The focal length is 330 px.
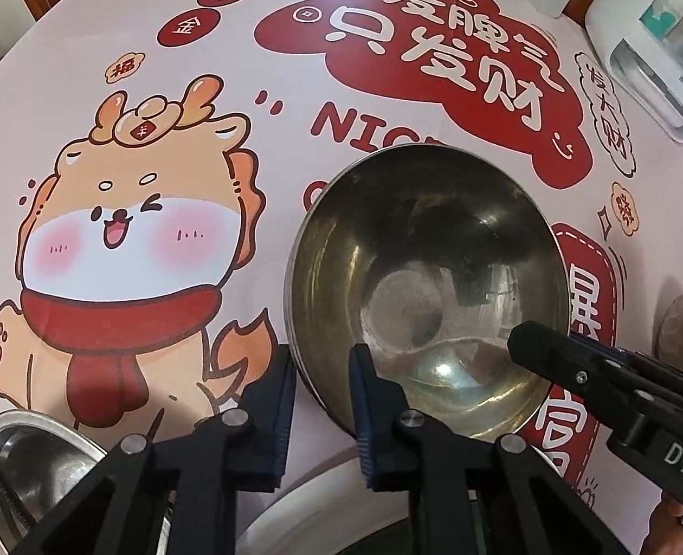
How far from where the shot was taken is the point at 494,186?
0.444ft

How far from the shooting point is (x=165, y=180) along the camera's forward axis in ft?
0.579

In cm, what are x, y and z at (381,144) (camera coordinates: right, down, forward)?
(2.7, -8.5, 20.2)

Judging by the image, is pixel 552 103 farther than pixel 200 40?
Yes

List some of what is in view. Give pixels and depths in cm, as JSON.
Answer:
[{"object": "plate", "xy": [314, 527], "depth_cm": 13.0}]

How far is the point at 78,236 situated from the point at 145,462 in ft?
0.566

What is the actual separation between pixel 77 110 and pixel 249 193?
0.179m

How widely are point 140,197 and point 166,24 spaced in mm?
192

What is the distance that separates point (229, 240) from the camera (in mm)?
174

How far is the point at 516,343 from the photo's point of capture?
0.421ft

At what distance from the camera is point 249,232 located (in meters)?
0.177

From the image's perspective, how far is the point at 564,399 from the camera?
0.182m

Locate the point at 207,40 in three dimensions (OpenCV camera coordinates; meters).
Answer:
(-0.106, -0.196, 0.208)

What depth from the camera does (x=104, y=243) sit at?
0.163m

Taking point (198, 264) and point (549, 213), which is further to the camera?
point (549, 213)

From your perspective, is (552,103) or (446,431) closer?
(446,431)

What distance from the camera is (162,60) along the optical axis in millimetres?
198

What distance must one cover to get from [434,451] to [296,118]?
200mm
